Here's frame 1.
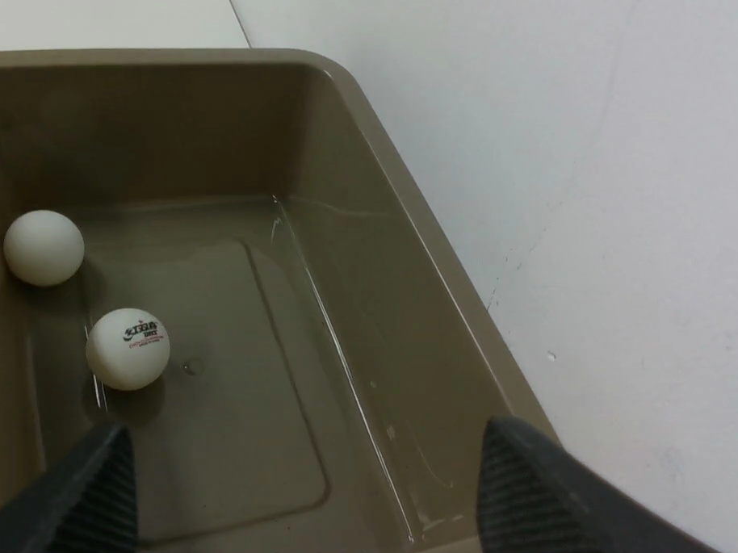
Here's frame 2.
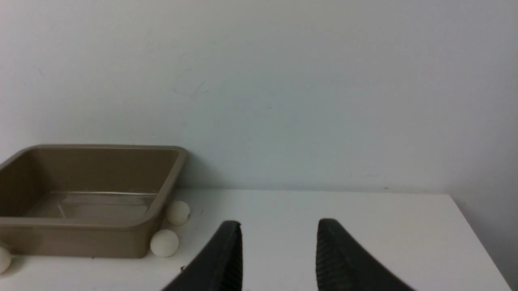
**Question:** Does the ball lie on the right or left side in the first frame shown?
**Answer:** left

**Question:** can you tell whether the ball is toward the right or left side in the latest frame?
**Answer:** left

